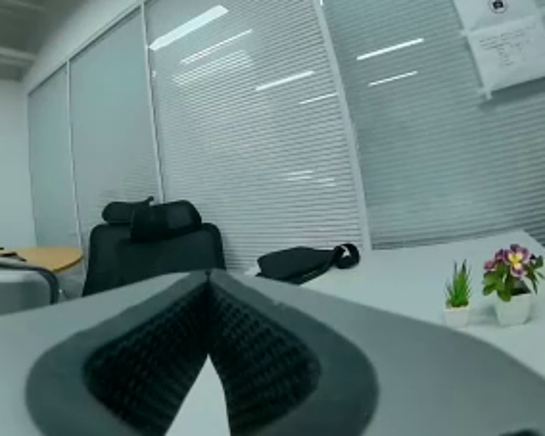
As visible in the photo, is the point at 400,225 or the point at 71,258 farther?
the point at 71,258

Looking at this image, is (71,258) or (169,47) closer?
(169,47)

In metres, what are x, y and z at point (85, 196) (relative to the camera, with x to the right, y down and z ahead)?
(-1.451, -0.100, 1.994)

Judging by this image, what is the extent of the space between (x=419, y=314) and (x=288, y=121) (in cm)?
87.3

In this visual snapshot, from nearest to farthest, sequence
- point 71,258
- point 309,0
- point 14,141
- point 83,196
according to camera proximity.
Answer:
point 309,0, point 71,258, point 83,196, point 14,141

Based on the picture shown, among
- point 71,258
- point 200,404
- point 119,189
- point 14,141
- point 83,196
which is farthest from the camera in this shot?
point 14,141

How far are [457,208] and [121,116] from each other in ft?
6.193

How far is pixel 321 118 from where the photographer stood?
3.782 ft

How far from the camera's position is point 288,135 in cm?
122.4

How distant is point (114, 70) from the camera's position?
1.616m

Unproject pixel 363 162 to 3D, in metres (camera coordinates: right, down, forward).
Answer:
(0.363, -0.206, 1.139)

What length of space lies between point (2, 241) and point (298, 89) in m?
3.277

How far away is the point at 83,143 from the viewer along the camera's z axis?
1.902m

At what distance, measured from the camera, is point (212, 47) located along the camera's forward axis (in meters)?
1.278

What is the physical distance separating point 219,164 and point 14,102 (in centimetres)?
292.6

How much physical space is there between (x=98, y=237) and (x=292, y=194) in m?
1.070

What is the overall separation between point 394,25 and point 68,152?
249.4 cm

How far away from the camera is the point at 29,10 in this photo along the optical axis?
6.614ft

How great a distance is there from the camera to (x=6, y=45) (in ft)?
6.833

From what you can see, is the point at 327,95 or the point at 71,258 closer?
the point at 327,95

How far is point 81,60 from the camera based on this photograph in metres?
1.787

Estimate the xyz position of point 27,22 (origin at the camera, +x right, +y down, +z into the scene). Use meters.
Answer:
(-2.946, -2.232, 2.165)

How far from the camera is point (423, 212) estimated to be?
1.085 metres
